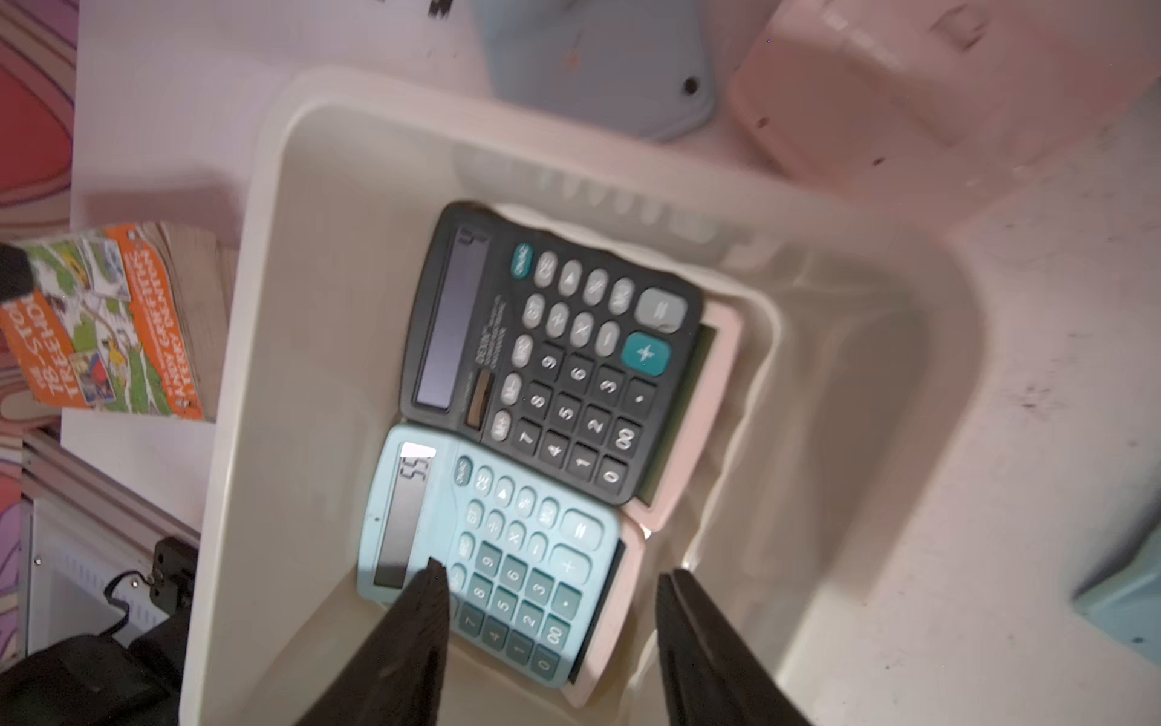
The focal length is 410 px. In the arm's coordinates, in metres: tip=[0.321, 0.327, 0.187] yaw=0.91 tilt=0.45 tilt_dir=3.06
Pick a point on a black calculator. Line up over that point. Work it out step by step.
Black calculator: pixel (552, 351)
Spot straight below the gripper: (624, 443)
Offset right in the image ≈ -0.039 m
Offset up in the image ≈ 0.046 m
Image right, in the arm's axes = (cos(yaw), sin(yaw)) = (cos(0.91), sin(0.91)) = (0.614, 0.790)
Image up, in the arm's axes = (-sin(yaw), cos(yaw)) = (-0.790, 0.614)
Move = offset right × image right + offset up × image up = -0.039 × (0.614, 0.790) + 0.046 × (-0.790, 0.614) = (-0.060, -0.003) m
Goal = tip + move = (0.321, 0.327) + (-0.060, -0.003) = (0.261, 0.324) m
Length of the move = √((-0.060)² + (-0.003)²) = 0.060 m
Lined up before the move (within 0.02 m)? 0.060 ≥ 0.02, so no
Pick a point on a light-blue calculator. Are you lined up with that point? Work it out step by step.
Light-blue calculator: pixel (496, 552)
Spot straight below the gripper: (624, 443)
Offset right in the image ≈ -0.076 m
Offset up in the image ≈ -0.070 m
Image right, in the arm's axes = (cos(yaw), sin(yaw)) = (cos(0.91), sin(0.91)) = (0.614, 0.790)
Image up, in the arm's axes = (-sin(yaw), cos(yaw)) = (-0.790, 0.614)
Move = offset right × image right + offset up × image up = -0.076 × (0.614, 0.790) + (-0.070) × (-0.790, 0.614) = (0.009, -0.103) m
Goal = tip + move = (0.321, 0.327) + (0.009, -0.103) = (0.330, 0.224) m
Length of the move = √(0.009² + (-0.103)²) = 0.103 m
Lined up (within 0.02 m)? 0.103 ≥ 0.02, so no
